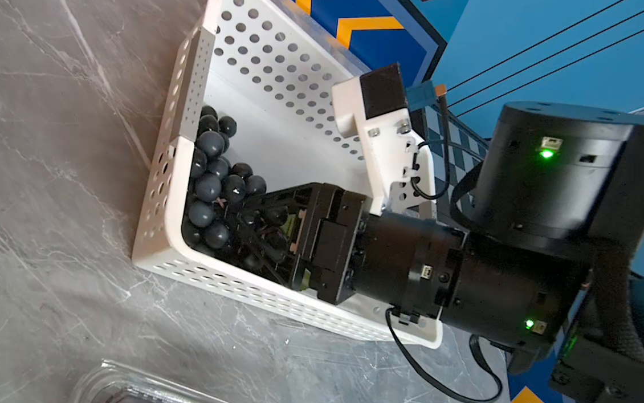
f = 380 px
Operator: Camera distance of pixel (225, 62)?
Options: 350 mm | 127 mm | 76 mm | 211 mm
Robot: 350 mm
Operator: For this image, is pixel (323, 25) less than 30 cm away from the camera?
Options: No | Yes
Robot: No
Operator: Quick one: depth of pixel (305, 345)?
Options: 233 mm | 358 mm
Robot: 358 mm
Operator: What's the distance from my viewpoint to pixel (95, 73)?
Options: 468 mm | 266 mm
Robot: 266 mm
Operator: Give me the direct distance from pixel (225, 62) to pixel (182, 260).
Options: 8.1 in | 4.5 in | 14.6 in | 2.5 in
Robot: 8.1 in
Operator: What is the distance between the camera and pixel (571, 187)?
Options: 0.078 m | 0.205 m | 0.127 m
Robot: 0.205 m
